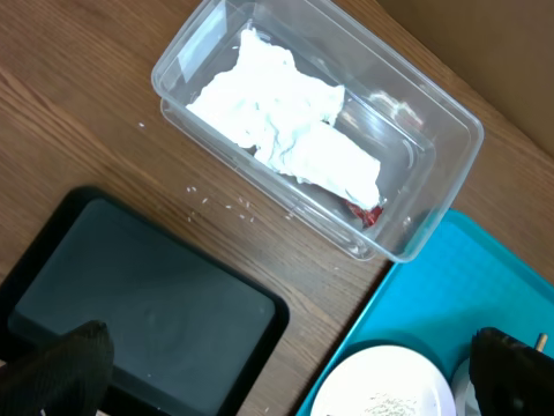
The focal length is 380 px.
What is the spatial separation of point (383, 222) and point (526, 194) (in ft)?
0.759

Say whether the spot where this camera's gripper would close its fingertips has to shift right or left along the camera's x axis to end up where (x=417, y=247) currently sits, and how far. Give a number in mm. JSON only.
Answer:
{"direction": "right", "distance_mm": 141}

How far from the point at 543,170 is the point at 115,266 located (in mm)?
595

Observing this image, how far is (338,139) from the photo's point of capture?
1.396 ft

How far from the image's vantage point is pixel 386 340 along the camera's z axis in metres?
0.468

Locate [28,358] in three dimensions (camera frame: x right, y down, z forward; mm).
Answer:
(-47, 29, 73)

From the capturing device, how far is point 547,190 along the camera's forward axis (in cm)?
53.0

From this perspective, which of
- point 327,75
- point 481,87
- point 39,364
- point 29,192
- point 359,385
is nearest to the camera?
point 39,364

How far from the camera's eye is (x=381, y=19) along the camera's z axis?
0.513 metres

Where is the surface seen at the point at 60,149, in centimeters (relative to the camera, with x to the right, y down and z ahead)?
(-24.3, -6.6, 43.1)

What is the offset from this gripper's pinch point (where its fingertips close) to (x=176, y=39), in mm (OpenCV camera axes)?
(-98, -193, 262)

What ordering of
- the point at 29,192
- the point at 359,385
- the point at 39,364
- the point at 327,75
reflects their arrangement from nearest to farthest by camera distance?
1. the point at 39,364
2. the point at 29,192
3. the point at 359,385
4. the point at 327,75

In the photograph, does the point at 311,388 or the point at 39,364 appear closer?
the point at 39,364

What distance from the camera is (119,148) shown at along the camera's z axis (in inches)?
17.35

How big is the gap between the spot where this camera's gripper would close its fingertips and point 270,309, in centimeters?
36.4

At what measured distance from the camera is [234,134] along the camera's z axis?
1.476 feet

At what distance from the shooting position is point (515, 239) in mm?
514

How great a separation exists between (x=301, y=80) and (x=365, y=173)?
0.144 m

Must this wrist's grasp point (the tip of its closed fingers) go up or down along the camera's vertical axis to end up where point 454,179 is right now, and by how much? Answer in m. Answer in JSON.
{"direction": "up", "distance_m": 0.065}

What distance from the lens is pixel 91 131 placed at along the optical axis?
438mm

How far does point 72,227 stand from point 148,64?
0.209 meters

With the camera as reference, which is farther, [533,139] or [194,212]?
[533,139]

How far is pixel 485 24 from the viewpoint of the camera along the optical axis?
430 millimetres

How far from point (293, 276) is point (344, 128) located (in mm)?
198

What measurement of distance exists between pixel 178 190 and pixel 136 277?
110 mm

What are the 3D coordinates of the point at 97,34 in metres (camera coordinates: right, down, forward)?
(-0.211, -0.205, 0.449)

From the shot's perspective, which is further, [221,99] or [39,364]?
[221,99]
